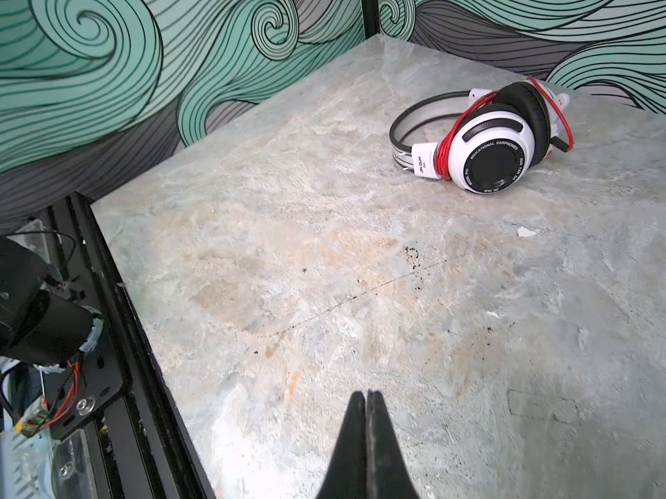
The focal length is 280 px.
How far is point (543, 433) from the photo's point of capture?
0.22m

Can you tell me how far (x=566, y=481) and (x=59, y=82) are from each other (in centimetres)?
77.4

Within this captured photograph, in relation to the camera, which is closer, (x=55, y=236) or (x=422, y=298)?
(x=422, y=298)

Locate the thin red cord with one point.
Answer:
[458, 125]

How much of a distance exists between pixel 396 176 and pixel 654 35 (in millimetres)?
409

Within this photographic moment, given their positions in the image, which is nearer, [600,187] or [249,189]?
[600,187]

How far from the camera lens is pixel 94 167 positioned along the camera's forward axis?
0.56m

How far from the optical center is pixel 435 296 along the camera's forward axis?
0.30 metres

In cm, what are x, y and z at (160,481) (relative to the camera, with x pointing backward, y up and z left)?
(-28.0, -19.8, 15.5)

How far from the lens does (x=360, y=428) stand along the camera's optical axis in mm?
75

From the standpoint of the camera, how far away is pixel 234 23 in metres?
0.56

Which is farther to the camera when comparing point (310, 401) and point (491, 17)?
point (491, 17)

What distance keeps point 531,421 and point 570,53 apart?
549 mm

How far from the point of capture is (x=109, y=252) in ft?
1.54

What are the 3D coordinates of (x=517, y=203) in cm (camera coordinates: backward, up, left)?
(-33.9, 5.5, -24.0)

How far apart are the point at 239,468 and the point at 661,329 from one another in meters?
0.41

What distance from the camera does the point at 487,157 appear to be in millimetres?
302

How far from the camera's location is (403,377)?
0.873 feet
